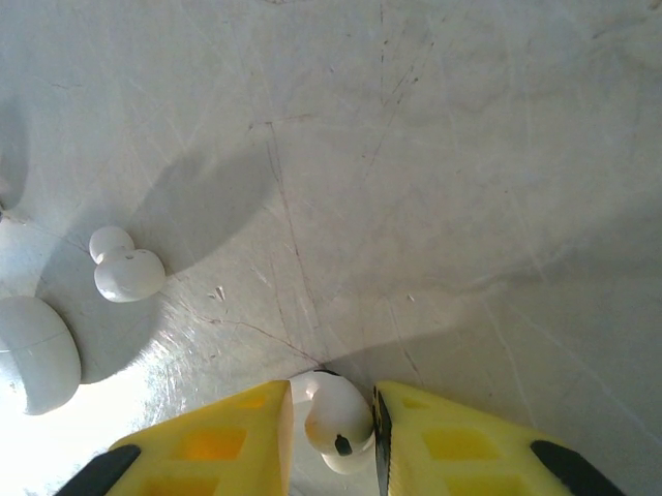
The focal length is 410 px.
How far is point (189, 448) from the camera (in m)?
0.07
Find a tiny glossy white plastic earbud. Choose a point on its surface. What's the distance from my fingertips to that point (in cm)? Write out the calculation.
Where the fingertips would meet: pixel (332, 402), depth ≈ 9.3 cm
Tiny glossy white plastic earbud: pixel (129, 274), depth ≈ 11.2 cm
Forward = object depth − fingertip depth = 11.2 − 9.3 = 1.9 cm
Right of the fingertips ≈ -5.6 cm
Down from the fingertips ≈ -2.8 cm
Distance = √(forward² + right² + down²) = √(1.9² + (-5.6)² + (-2.8)²) = 6.5 cm
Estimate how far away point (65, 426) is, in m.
0.19
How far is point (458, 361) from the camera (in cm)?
8.1
